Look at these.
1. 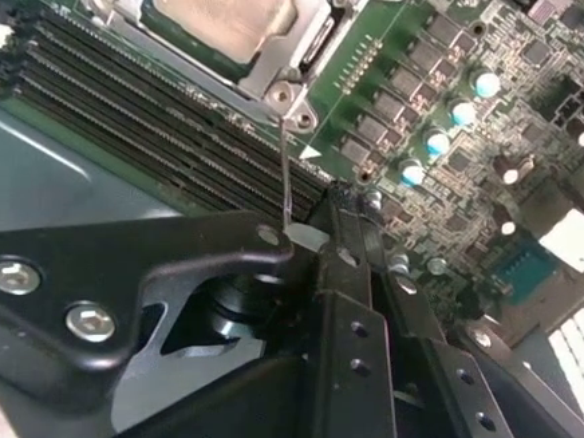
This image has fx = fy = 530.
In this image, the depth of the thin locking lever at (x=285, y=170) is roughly 21 cm.
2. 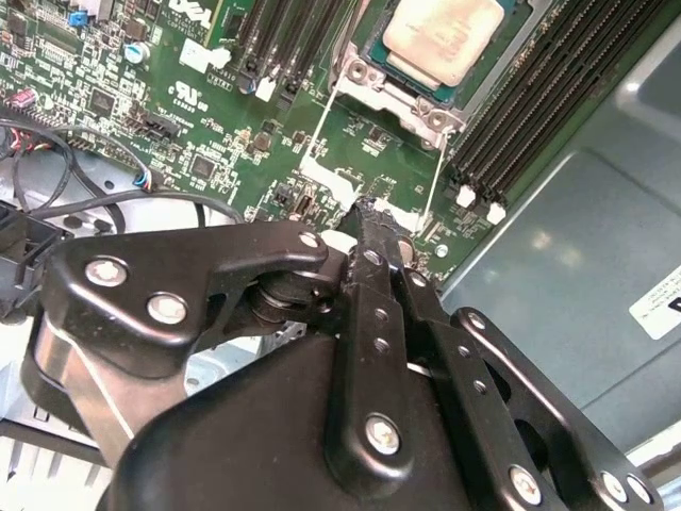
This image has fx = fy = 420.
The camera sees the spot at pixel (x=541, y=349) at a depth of 18 cm.
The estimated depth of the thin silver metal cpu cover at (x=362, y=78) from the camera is 20 cm.
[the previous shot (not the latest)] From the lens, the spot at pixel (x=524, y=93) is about 19 cm away.
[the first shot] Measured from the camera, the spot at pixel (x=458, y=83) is 19 cm away.
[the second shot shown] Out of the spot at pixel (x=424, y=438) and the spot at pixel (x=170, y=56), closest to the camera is the spot at pixel (x=424, y=438).
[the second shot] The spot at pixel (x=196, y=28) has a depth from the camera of 20 cm.
